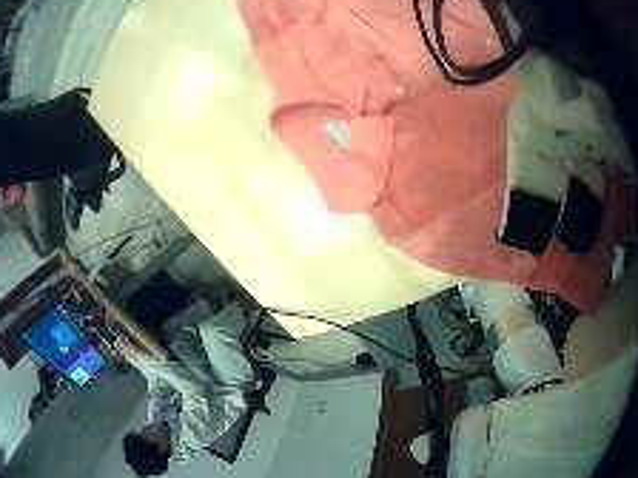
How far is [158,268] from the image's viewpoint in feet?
3.002

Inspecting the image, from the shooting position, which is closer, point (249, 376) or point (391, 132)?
point (391, 132)

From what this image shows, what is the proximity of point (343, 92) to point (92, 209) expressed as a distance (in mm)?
1281

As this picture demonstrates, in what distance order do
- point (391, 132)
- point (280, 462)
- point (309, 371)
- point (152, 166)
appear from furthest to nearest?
1. point (309, 371)
2. point (280, 462)
3. point (152, 166)
4. point (391, 132)

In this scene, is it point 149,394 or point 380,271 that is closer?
point 380,271

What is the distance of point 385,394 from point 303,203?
1630mm

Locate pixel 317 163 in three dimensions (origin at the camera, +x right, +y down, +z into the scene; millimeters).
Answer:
(1, -101, 283)

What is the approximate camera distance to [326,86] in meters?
0.239

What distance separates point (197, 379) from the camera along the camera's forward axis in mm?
776

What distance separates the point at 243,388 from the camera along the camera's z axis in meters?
0.959

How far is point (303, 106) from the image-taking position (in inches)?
9.95

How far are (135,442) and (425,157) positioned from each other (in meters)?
1.402

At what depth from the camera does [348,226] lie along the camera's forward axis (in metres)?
0.324

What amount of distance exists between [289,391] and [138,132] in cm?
223.3

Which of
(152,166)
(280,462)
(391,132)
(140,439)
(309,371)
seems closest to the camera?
(391,132)

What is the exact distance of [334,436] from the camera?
3.816 ft

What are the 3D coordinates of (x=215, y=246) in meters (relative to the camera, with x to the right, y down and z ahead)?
(-0.204, 0.010, 0.390)

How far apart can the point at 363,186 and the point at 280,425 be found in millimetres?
2064

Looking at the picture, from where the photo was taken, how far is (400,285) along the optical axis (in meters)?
0.355

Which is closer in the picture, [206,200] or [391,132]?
[391,132]

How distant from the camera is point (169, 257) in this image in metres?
0.984

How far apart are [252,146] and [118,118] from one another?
0.318 metres

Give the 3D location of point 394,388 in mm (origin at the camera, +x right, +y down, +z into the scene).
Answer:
(630, 1088, 1368)
